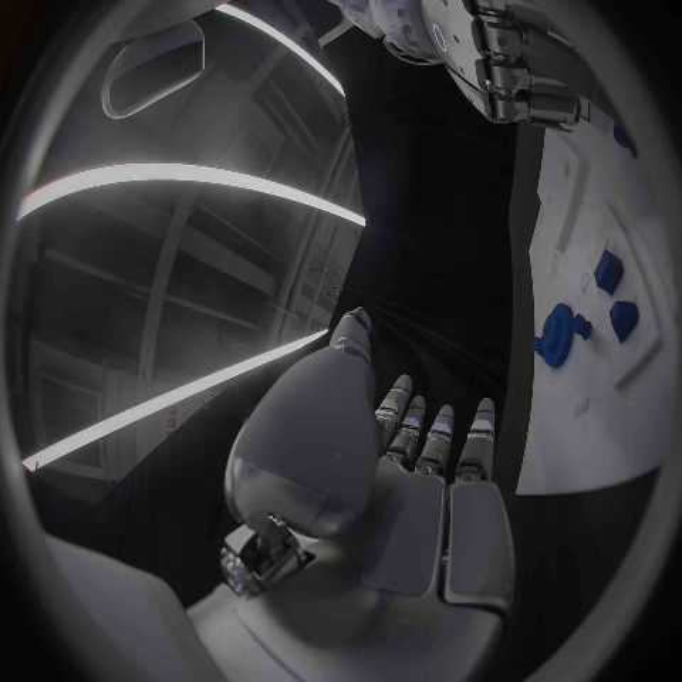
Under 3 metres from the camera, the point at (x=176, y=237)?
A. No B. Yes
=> B. Yes
